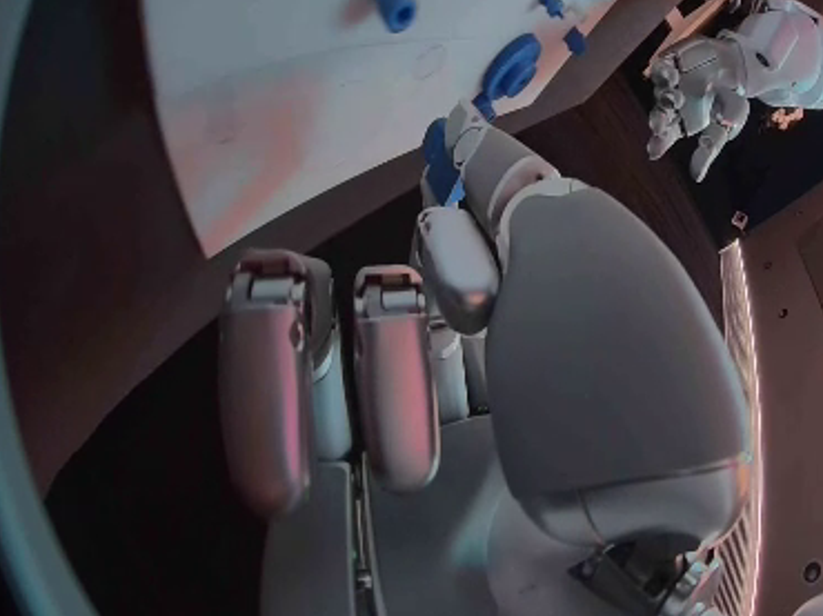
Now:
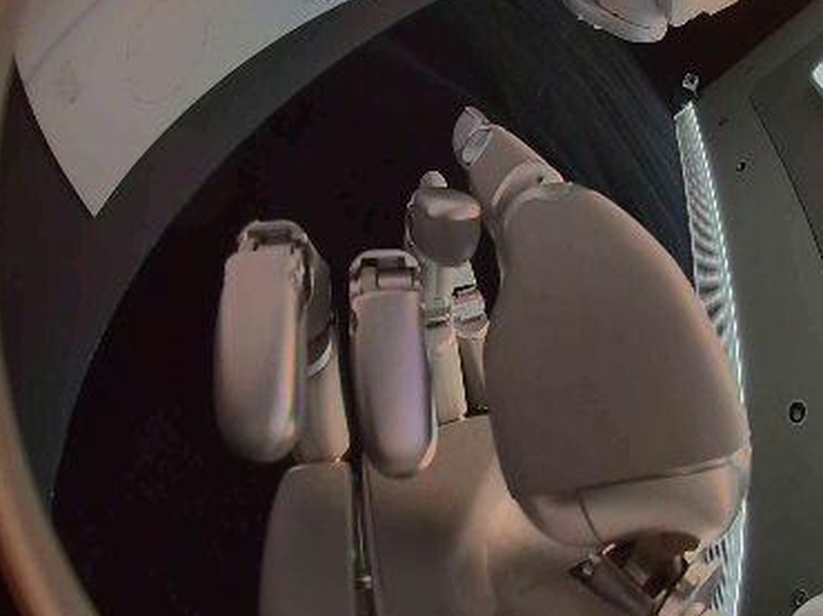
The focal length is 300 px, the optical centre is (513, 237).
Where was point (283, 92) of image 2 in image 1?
[409, 184]
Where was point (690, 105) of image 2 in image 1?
[737, 243]
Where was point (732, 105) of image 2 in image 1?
[779, 249]
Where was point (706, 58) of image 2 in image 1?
[757, 199]
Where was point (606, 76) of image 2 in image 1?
[662, 207]
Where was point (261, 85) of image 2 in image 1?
[397, 177]
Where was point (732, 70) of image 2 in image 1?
[781, 212]
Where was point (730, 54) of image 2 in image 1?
[781, 196]
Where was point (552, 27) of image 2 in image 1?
[619, 151]
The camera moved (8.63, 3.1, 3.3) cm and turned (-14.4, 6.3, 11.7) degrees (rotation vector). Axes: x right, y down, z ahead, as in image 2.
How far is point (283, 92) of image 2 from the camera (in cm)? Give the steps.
Same point in image 1: (409, 184)
Lens distortion: too large to triangulate
Estimated depth ≈ 26.0 cm
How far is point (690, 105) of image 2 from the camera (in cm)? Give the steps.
Same point in image 1: (737, 243)
Lens distortion: too large to triangulate
Estimated depth ≈ 266.0 cm
